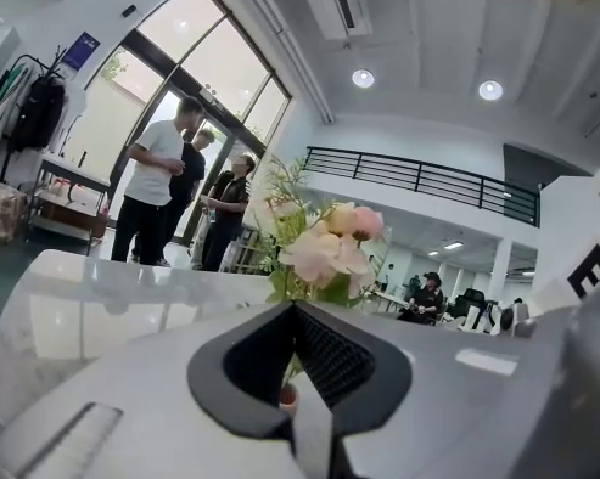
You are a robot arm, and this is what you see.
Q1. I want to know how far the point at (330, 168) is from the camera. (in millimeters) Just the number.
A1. 4444

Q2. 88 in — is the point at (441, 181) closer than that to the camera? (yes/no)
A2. no

